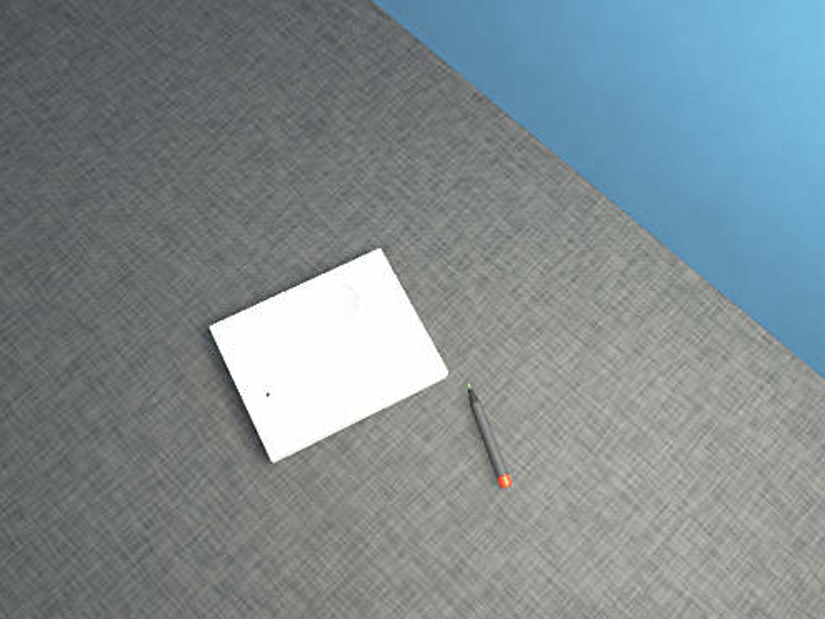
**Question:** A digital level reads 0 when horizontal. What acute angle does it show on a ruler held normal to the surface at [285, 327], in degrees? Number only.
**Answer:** 90

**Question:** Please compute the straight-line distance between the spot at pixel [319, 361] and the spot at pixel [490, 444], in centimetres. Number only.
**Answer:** 16.4

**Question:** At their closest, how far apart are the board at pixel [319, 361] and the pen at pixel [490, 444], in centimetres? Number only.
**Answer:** 1.9

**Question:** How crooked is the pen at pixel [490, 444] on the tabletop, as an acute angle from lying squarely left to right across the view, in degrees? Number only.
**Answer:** 71

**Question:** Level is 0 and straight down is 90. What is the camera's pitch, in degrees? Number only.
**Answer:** 69

